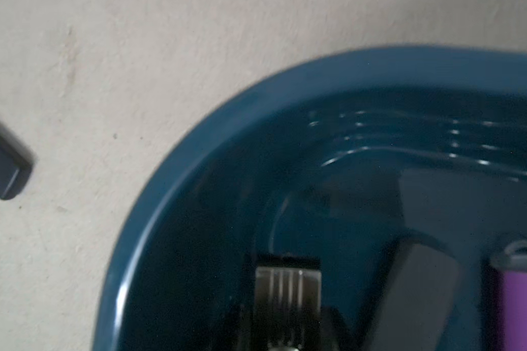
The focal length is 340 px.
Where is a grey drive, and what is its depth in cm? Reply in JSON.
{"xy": [410, 308], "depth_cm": 10.4}
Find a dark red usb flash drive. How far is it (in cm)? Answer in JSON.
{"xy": [286, 291], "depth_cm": 8.8}
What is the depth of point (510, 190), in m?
0.104
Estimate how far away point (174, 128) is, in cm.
13.1
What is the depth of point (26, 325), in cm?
14.6
